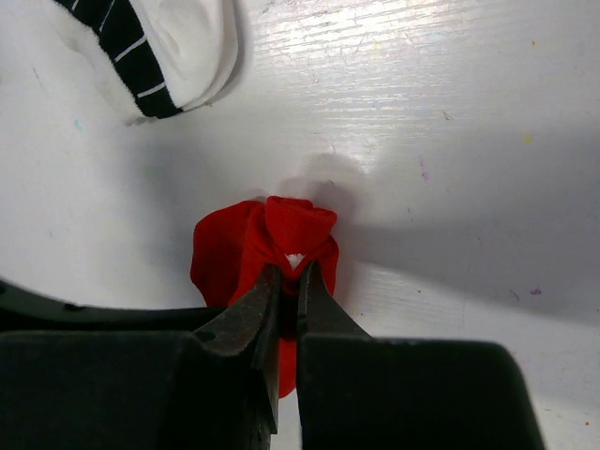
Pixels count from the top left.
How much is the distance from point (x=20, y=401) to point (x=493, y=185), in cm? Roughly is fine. 12 cm.
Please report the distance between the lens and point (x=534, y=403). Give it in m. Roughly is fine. 0.15 m.
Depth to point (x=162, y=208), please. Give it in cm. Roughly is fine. 21 cm.
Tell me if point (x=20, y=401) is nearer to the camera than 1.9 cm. No.
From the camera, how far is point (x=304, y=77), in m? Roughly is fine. 0.13 m.
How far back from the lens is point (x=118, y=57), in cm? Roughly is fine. 15 cm.
